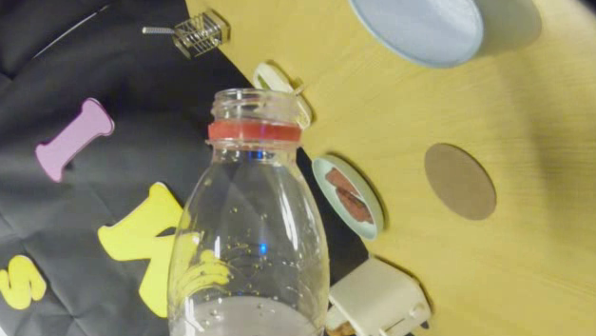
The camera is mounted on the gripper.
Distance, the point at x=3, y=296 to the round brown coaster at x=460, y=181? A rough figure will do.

147 cm

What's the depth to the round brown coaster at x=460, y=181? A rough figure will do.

36 cm

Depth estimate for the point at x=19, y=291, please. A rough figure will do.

71 cm

